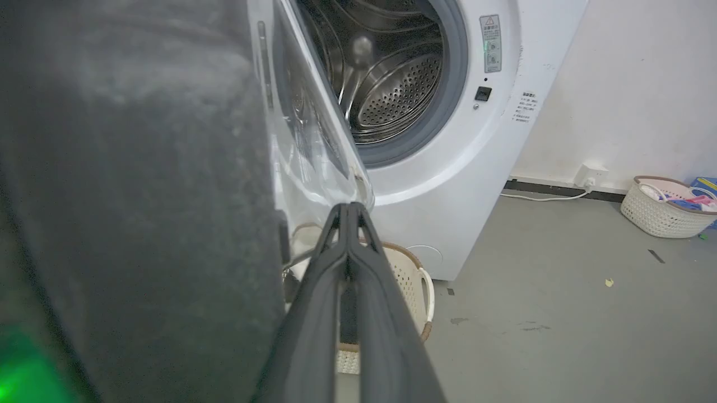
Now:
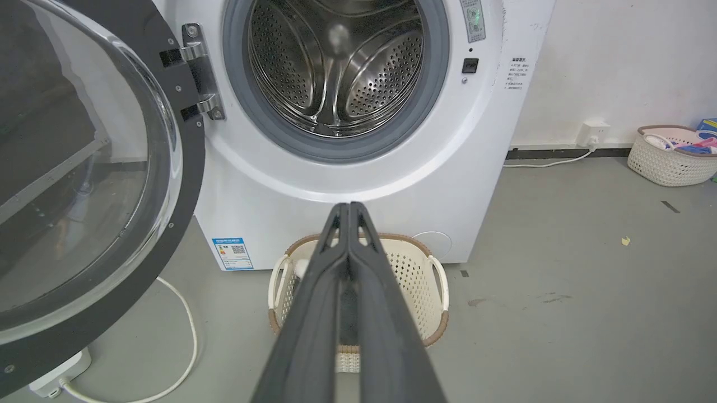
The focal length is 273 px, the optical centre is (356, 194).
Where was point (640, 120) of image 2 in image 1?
[637, 169]
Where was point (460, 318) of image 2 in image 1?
[441, 334]
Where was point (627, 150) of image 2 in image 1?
[622, 196]
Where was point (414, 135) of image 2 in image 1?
[422, 151]
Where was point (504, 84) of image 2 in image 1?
[512, 116]
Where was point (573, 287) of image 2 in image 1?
[553, 320]
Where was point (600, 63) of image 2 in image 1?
[605, 109]
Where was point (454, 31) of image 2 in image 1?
[472, 60]
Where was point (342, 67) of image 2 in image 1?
[361, 77]
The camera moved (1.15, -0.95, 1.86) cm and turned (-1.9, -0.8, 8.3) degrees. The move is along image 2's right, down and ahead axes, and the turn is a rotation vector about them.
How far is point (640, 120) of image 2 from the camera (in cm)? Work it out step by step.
Same point in image 1: (637, 169)
Lens distortion: too large to triangulate
Depth by eye ≈ 102.1 cm
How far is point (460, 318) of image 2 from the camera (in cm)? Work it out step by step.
Same point in image 1: (441, 334)
Lens distortion: small
Without the rotation = (441, 334) rotated by (1.9, 0.8, -8.3) degrees = (462, 310)
Disparity in y = 310 - 318 = -8 px, too small to triangulate
Depth by eye ≈ 58.7 cm
